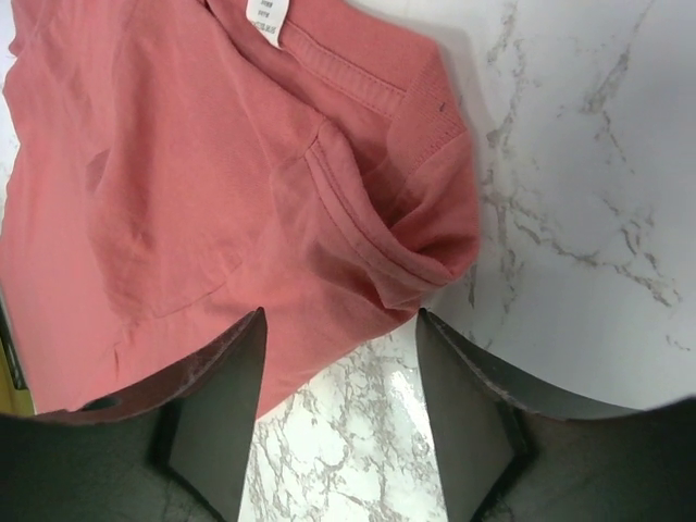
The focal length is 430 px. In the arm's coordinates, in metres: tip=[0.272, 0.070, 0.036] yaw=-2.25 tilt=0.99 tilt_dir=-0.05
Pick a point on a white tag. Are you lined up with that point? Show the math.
White tag: at (266, 20)
Where the gripper would land if lowered vertically: (359, 315)
Offset right in the picture ≈ -0.053 m
Offset up in the picture ≈ 0.119 m
Picture right, in the arm's axes = (cos(yaw), sin(yaw)) = (cos(-2.25), sin(-2.25)) = (-0.628, -0.778)
Picture up, in the arm's axes = (-sin(yaw), cos(yaw)) = (0.778, -0.628)
Move = offset right · picture right + offset up · picture up = -0.053 · (-0.628, -0.778) + 0.119 · (0.778, -0.628) = (0.126, -0.033) m
Goal = tip + move = (0.272, 0.070) + (0.126, -0.033) = (0.398, 0.037) m
Distance to move = √(0.126² + (-0.033)²) = 0.130 m
Lined up (within 0.02 m)? 0.130 ≥ 0.02, so no
